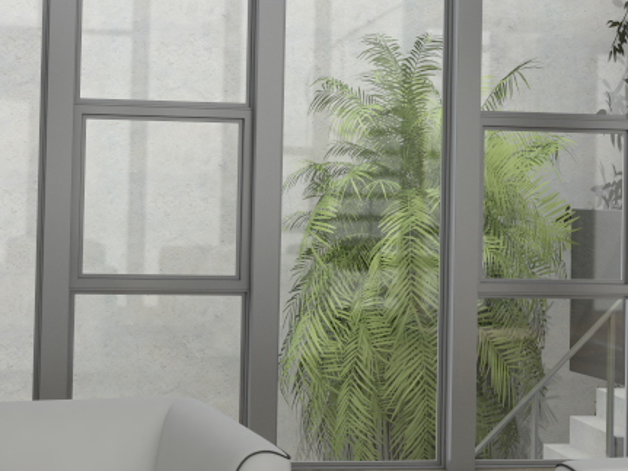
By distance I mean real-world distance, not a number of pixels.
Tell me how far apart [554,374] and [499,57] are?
1.48 meters

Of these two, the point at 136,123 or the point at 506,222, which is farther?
the point at 506,222

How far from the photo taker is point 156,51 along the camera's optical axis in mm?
5665

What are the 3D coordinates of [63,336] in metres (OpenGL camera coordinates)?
(-1.07, -0.43, -5.52)

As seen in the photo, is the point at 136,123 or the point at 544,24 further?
the point at 544,24

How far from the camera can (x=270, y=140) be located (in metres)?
5.68

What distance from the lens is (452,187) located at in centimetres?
591

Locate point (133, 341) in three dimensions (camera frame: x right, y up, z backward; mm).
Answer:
(-798, -468, -5702)

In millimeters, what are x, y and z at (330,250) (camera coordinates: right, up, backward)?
(70, -64, -5874)

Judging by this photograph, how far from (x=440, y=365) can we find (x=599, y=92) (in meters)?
1.47

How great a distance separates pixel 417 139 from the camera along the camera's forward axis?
234 inches

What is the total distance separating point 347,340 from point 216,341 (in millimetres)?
599

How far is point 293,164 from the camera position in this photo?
5.82 metres

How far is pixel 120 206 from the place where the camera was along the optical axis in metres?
5.66

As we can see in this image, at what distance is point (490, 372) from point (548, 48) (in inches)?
59.8

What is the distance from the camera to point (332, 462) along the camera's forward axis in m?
5.92

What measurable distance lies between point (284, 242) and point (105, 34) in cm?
123

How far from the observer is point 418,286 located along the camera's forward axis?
5.97 meters

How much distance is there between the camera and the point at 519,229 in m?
6.06

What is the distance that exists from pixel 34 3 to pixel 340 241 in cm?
173
